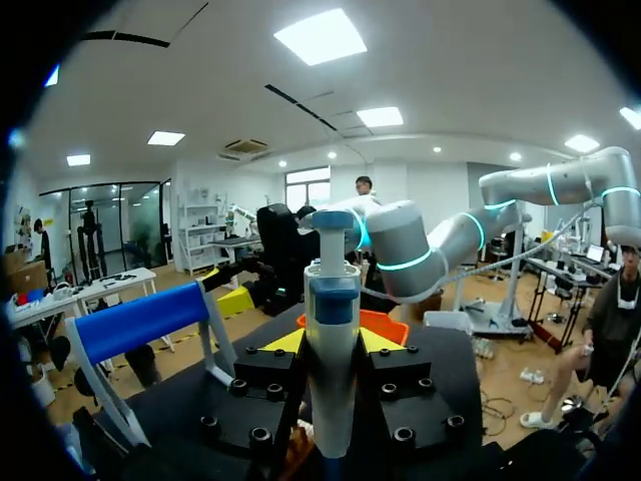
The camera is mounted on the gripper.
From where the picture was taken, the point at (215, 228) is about 14.9 ft away.
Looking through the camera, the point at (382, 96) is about 6.9 ft away.
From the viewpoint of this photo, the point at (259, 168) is 17.7 ft away.
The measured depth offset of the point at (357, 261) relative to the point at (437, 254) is 7.6 ft.
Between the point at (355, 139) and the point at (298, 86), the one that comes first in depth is the point at (298, 86).
